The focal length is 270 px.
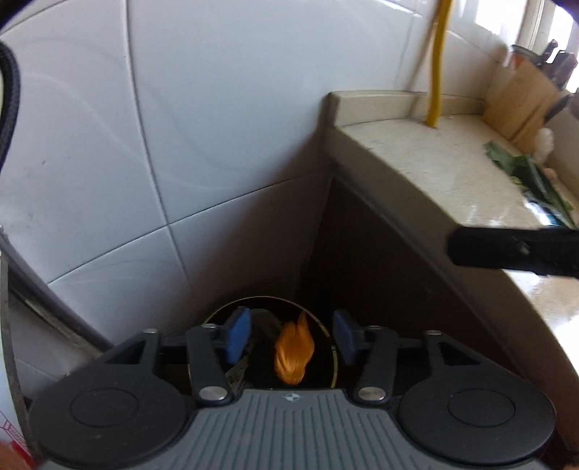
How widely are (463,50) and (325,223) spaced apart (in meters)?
0.422

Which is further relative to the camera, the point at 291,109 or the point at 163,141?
the point at 291,109

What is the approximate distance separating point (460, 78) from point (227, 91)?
47.0 centimetres

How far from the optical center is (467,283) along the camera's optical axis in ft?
0.729

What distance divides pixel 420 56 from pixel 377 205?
0.788 ft

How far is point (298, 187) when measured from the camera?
34.8 centimetres

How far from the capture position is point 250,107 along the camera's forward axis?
0.222 m

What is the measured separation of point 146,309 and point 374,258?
12.48 inches

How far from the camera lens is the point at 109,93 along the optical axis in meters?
0.136

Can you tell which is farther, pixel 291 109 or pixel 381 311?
pixel 381 311

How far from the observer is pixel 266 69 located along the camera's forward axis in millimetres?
200

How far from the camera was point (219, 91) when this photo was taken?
7.57 inches

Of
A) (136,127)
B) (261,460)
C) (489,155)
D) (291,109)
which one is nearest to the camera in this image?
(261,460)

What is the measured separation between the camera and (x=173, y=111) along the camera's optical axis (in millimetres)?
181

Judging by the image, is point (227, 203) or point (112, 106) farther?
point (227, 203)

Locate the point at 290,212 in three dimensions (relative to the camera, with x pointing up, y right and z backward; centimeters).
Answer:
(5.1, -0.3, -37.3)

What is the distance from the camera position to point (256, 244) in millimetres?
383

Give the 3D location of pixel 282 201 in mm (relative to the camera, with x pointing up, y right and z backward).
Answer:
(61, -13, -348)

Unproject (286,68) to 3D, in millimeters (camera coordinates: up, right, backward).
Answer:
(167, -6, -209)

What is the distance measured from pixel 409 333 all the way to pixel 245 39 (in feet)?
1.285

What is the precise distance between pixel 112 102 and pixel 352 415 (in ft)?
0.736

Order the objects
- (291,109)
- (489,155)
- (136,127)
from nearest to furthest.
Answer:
(136,127) → (291,109) → (489,155)

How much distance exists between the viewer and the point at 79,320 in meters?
0.247
